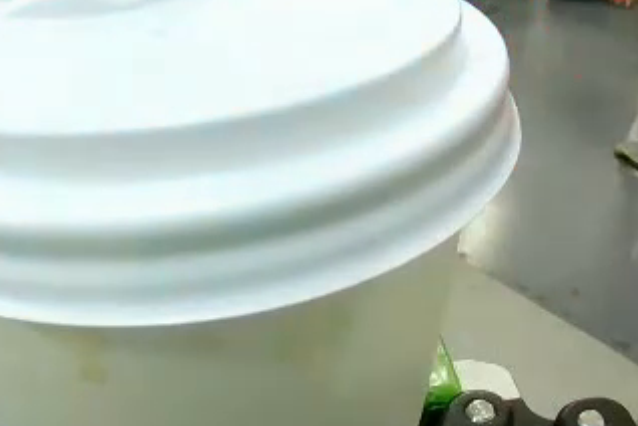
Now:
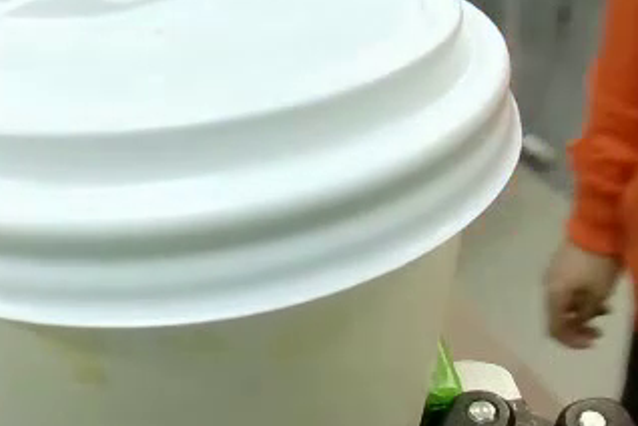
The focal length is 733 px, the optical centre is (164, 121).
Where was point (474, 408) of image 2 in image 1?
on the gripper
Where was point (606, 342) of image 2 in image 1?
hidden
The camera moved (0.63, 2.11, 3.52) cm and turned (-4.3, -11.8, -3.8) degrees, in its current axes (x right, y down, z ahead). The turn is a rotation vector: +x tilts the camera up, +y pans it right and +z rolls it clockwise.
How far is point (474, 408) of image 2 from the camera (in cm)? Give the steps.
In image 1: it moves with the camera, so can't triangulate
Depth by eye ≈ 9.9 cm
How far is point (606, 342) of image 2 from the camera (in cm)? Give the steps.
In image 1: hidden, so can't triangulate
Depth by eye ≈ 146.3 cm
